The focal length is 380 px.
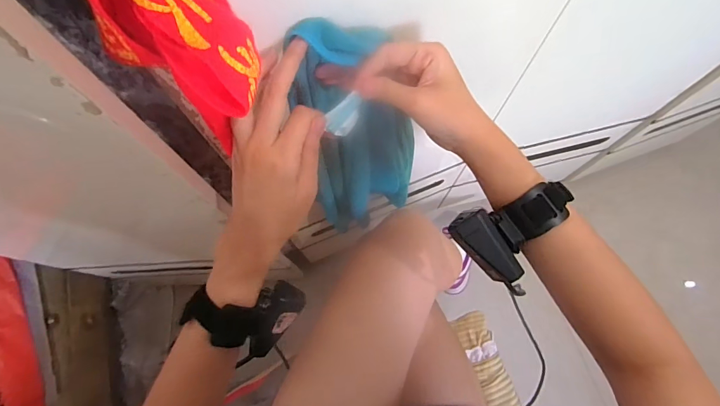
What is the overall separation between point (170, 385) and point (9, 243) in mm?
658

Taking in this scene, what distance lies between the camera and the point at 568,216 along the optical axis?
0.32 metres

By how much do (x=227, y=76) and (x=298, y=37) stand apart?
96mm

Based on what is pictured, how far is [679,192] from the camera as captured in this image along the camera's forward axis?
1.23m

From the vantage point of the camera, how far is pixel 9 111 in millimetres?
700

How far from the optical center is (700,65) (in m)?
0.68

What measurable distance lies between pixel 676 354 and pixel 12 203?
39.19 inches

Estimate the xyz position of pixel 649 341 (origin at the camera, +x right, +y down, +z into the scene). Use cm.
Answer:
(21.4, 10.2, 28.4)

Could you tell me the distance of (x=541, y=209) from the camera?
0.31 m

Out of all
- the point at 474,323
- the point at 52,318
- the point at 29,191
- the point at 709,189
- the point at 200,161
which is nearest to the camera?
the point at 200,161

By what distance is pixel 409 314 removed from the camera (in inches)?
19.52

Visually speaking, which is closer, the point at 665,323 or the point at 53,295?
the point at 665,323

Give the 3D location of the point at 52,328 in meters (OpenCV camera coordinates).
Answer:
(-0.681, 0.277, 0.852)

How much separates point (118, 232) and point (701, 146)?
172.8 centimetres

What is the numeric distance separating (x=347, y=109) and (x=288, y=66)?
5.7cm

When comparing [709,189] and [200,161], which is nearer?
[200,161]

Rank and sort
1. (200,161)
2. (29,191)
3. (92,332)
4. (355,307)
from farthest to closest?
(92,332), (29,191), (355,307), (200,161)

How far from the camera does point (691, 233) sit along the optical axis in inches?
47.54

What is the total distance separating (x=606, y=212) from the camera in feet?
4.11

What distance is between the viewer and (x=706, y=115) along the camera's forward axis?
1.01 metres

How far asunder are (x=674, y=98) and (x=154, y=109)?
901 mm

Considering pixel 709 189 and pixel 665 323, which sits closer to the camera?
pixel 665 323

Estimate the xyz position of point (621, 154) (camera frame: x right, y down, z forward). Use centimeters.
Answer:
(84.4, -15.6, 124.1)
